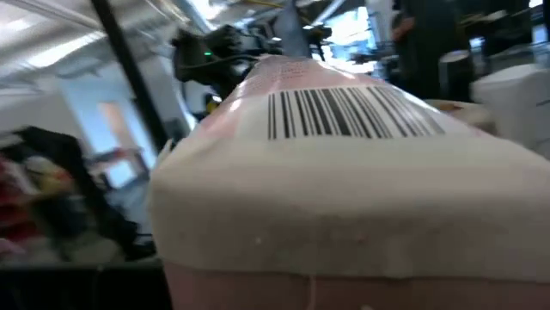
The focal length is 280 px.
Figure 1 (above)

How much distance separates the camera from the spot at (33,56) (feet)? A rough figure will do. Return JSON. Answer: {"result_ft": 12}
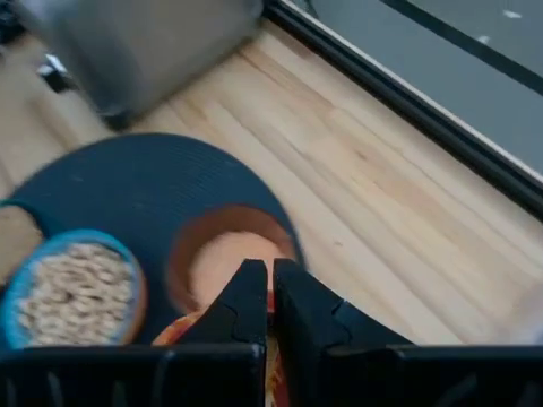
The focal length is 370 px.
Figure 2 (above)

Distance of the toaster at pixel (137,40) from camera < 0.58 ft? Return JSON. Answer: {"result": false}
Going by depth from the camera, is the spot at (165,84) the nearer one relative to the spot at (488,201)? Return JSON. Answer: {"result": false}
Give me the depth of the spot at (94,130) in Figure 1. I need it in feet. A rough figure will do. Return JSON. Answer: {"result_ft": 12}
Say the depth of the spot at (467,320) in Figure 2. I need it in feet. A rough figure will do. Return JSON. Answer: {"result_ft": 1}
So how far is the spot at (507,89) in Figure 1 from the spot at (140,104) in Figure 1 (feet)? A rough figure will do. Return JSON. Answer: {"result_ft": 8}
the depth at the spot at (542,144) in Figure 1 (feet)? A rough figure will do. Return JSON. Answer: {"result_ft": 7}
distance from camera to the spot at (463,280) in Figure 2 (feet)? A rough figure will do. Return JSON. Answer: {"result_ft": 1}
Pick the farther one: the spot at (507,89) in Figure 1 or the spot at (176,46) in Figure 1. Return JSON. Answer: {"result": "spot at (507,89) in Figure 1"}
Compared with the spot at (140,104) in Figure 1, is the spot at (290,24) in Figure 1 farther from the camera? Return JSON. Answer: {"result": true}
